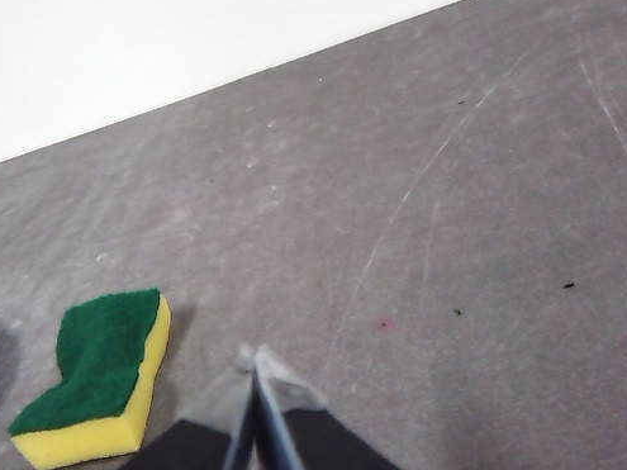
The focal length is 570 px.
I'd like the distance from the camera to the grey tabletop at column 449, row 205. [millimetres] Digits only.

360

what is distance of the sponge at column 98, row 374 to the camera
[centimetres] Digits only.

29.5

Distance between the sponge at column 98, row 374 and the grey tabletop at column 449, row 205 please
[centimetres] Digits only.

23.2

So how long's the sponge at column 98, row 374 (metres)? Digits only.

0.110

